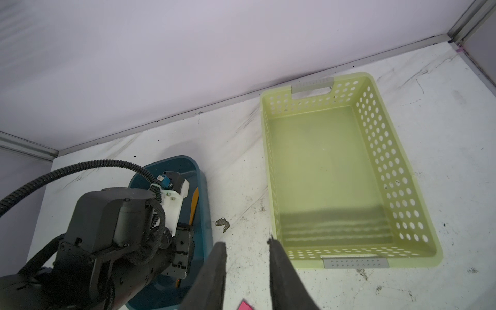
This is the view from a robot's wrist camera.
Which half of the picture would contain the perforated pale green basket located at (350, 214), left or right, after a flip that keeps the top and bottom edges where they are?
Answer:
left
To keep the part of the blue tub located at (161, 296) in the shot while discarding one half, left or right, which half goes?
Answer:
right
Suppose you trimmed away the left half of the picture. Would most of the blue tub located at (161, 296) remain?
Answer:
no
